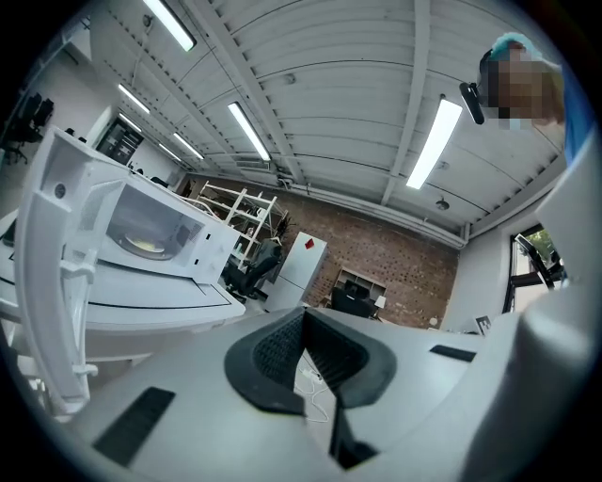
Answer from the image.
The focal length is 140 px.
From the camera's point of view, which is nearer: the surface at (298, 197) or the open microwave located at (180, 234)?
the open microwave located at (180, 234)
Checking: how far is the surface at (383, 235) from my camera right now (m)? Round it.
2.61 m
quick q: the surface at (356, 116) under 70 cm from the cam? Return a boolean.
false
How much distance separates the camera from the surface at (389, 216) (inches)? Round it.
95 in
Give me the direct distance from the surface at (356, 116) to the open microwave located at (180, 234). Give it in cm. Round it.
213 cm
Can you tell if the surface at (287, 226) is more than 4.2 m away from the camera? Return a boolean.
false
